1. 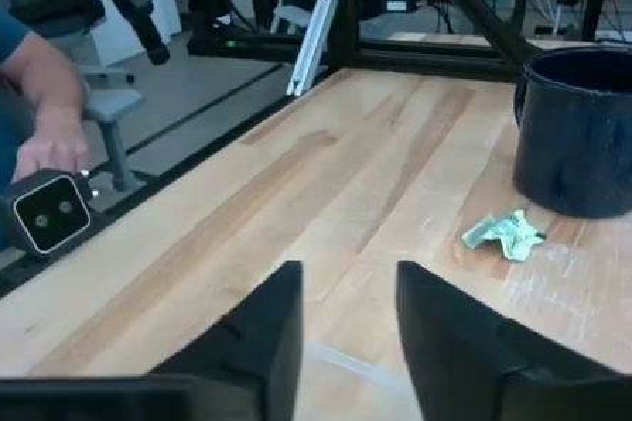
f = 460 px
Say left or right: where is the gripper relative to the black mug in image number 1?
Left.

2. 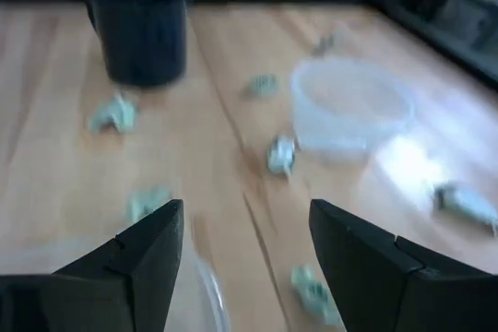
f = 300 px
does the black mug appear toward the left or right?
Left.

